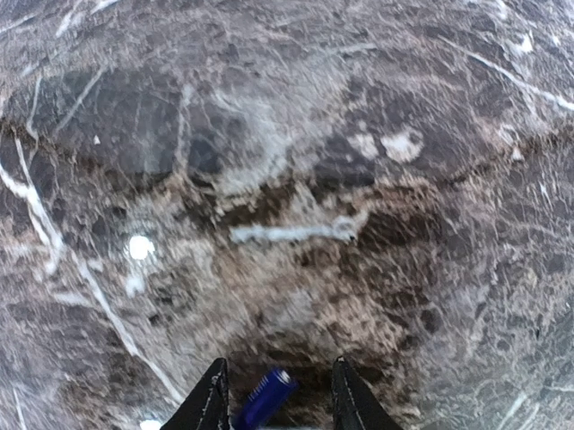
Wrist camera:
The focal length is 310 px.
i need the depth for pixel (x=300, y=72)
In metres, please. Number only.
0.108

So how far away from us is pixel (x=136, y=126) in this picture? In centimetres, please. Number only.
10.7

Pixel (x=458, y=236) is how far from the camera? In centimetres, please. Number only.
10.0

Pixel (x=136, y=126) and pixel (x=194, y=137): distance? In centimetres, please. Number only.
2.5

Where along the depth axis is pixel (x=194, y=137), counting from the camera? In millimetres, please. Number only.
106

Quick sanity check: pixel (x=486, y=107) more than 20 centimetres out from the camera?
nope

